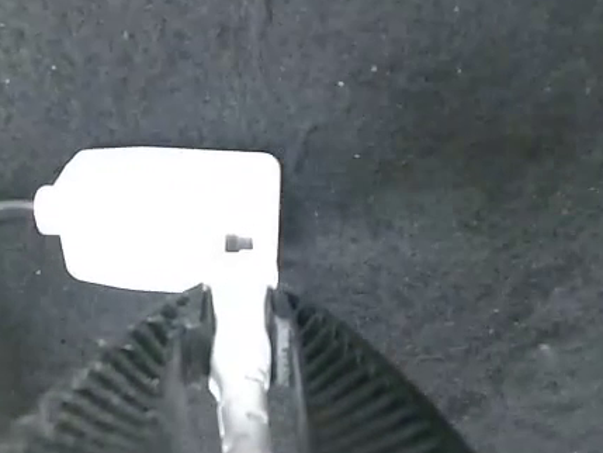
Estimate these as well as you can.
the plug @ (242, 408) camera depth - 115 mm.
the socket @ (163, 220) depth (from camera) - 141 mm.
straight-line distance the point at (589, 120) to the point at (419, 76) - 40 mm.
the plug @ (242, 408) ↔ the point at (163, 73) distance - 71 mm.
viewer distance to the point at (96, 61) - 134 mm.
